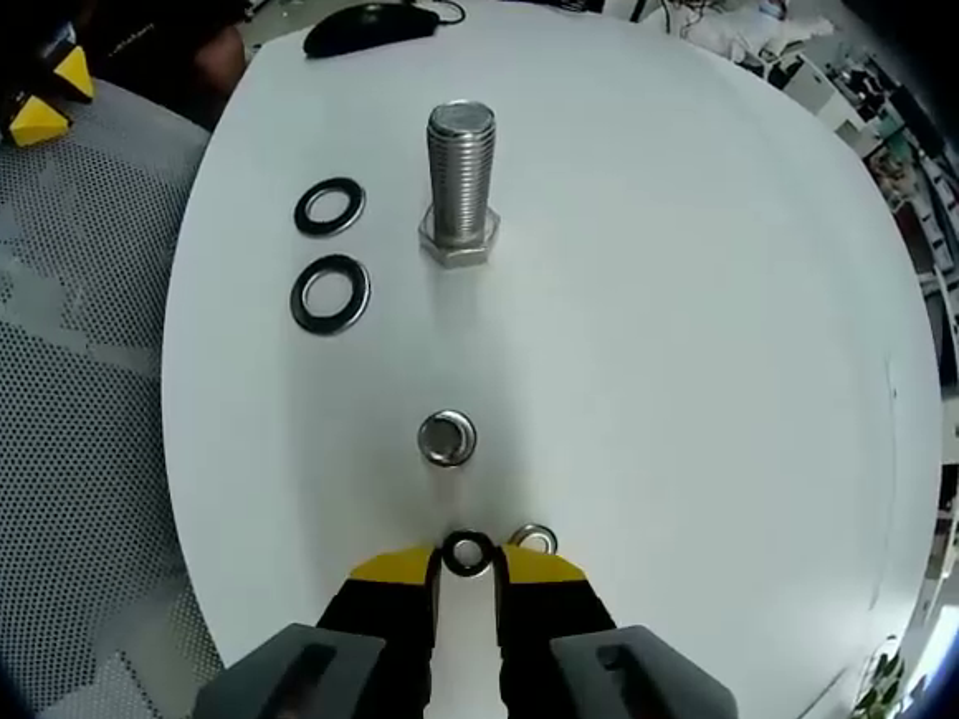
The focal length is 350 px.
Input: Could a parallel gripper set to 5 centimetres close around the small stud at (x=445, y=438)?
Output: yes
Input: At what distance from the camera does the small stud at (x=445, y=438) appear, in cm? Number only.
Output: 12
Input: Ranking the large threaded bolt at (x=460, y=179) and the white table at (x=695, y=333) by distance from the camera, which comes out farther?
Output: white table
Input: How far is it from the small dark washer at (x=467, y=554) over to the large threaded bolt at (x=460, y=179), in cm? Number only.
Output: 13
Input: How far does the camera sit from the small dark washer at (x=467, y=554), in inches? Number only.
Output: 5
